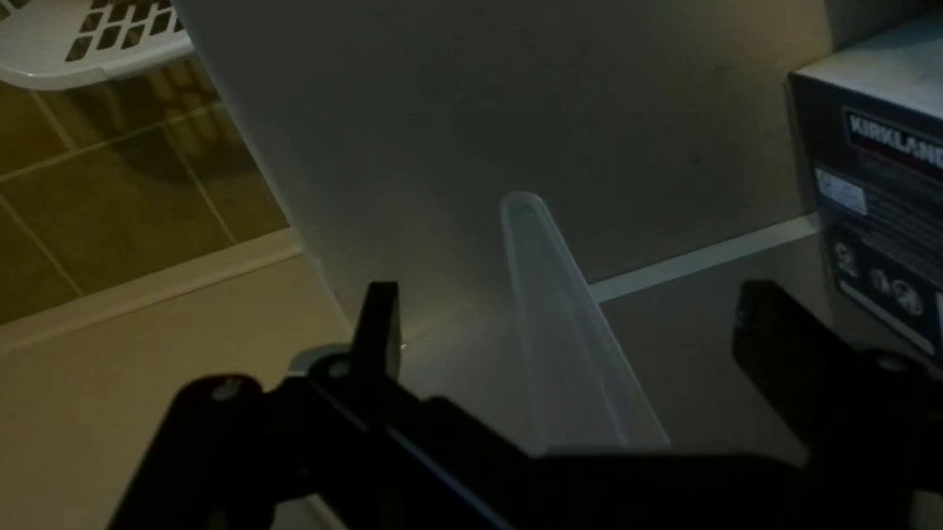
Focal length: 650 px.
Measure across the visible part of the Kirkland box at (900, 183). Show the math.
True size ≈ 11.4 cm
Edge pixels: (900, 27), (900, 336)
Size in pixels = 336 - 27 = 309 px
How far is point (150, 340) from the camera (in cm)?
107.6
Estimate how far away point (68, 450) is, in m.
0.918
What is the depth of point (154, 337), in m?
1.078
